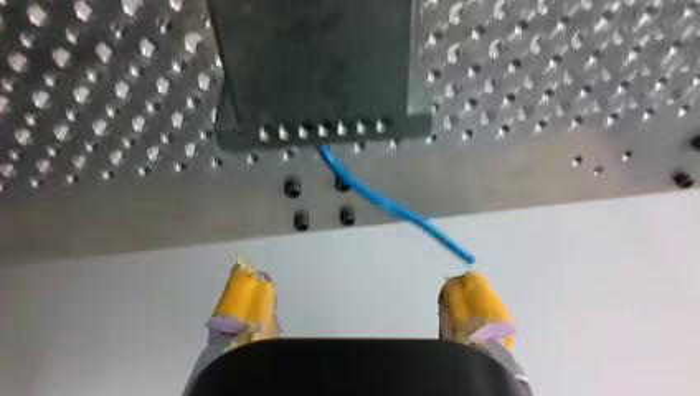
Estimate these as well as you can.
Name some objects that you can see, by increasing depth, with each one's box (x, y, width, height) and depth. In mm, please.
1. perforated metal plate: [0, 0, 700, 261]; 258 mm
2. black screw: [284, 177, 18, 21]; 287 mm
3. black screw: [338, 206, 19, 20]; 303 mm
4. black screw: [674, 170, 21, 20]; 304 mm
5. black screw: [294, 210, 16, 21]; 305 mm

